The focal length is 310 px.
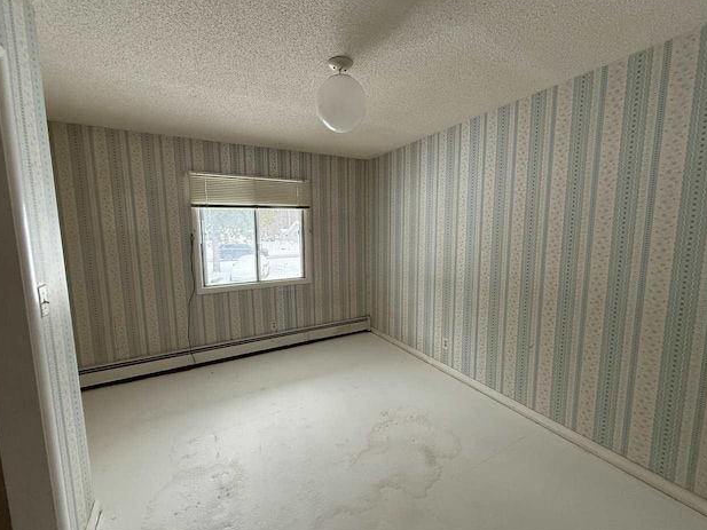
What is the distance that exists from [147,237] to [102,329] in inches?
35.0

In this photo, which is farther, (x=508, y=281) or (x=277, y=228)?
(x=277, y=228)

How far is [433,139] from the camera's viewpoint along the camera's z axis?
9.24 ft

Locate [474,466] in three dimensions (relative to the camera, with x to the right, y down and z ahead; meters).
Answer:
(0.69, 1.14, 1.77)

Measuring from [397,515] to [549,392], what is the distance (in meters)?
1.30

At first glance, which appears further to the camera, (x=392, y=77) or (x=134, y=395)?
(x=134, y=395)

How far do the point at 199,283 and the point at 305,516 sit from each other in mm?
2279

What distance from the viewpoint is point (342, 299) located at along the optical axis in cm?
388

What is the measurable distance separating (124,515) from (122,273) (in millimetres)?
1978

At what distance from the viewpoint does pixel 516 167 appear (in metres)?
2.16

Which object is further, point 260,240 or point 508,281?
point 260,240

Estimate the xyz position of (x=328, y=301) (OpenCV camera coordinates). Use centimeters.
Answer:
(-31, 45, 379)

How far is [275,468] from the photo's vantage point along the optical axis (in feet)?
5.74

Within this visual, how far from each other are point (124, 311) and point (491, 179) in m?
3.34

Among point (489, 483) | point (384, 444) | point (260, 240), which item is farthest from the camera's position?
point (260, 240)

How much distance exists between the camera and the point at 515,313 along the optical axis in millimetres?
2249

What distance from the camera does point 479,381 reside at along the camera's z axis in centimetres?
256

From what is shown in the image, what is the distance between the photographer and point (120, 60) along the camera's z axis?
1.56 m

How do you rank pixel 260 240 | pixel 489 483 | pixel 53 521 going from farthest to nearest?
pixel 260 240 → pixel 489 483 → pixel 53 521

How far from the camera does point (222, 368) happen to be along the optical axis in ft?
9.93

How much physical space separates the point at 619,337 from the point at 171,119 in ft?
11.0

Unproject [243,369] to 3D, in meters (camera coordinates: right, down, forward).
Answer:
(-1.07, 1.01, 3.00)

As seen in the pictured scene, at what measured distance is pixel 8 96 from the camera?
3.12ft
